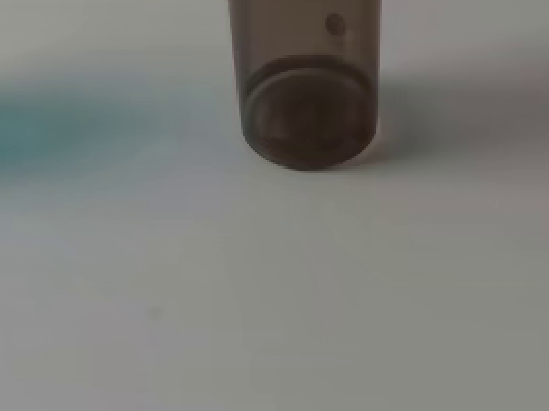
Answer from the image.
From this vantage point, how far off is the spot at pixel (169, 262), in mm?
457 millimetres
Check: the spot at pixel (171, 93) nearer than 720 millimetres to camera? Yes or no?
yes
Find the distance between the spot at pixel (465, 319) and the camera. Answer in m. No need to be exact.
0.43 metres
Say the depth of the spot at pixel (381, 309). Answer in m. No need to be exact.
0.44 metres
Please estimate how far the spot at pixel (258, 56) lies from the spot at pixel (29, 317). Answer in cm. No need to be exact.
13 centimetres
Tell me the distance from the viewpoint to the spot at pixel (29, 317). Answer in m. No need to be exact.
0.44 metres
